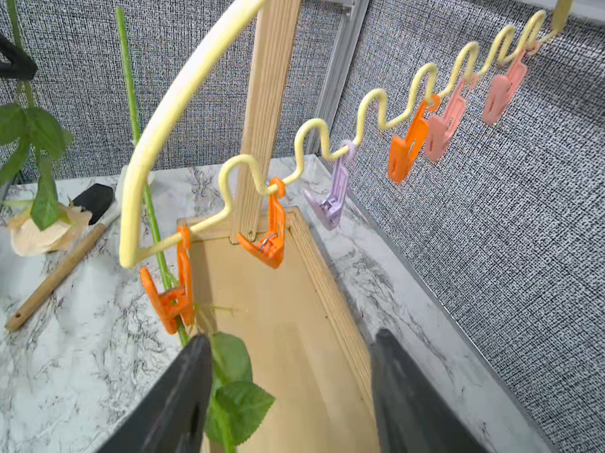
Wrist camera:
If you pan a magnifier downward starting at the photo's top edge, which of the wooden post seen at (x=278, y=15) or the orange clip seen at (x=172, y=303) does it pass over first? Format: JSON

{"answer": "the wooden post"}

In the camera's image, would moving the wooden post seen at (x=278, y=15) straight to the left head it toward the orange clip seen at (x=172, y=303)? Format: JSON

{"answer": "yes"}

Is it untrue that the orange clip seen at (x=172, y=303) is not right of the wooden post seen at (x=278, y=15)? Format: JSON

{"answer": "no"}

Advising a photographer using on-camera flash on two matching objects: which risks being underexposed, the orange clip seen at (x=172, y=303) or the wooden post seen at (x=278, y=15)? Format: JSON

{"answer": "the wooden post"}

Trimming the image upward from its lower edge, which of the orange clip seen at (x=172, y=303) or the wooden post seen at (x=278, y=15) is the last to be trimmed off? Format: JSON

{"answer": "the wooden post"}

